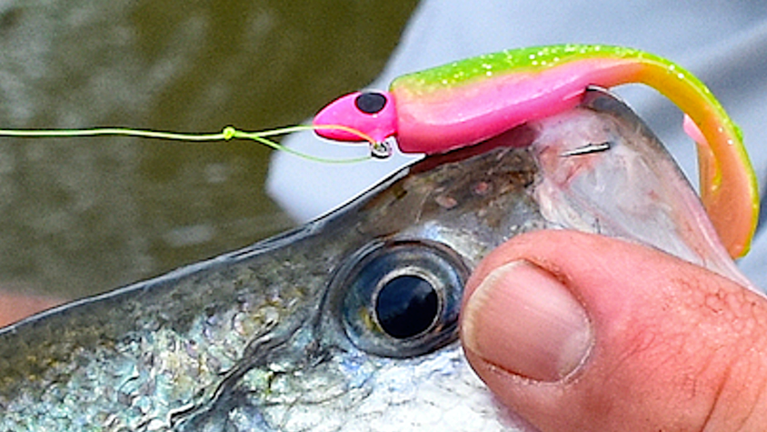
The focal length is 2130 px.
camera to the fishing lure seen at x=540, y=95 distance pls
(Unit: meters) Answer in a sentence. Its depth is about 0.263 meters.
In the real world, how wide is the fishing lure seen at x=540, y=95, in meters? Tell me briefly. About 0.009 meters.
